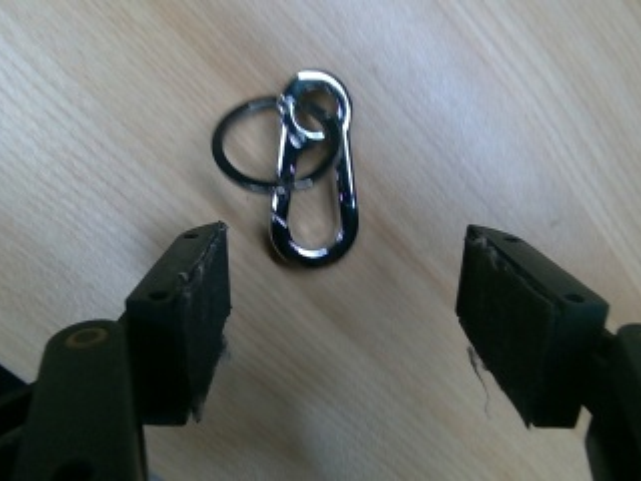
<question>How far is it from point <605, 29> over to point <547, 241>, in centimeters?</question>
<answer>6.1 cm</answer>
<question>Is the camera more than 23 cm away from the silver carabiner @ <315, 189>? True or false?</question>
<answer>false</answer>
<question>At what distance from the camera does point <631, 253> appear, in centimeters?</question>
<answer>13.4 cm</answer>
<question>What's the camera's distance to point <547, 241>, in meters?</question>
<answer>0.129 m</answer>
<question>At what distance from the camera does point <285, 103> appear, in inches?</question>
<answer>4.3 in</answer>
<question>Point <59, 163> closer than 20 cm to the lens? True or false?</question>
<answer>true</answer>
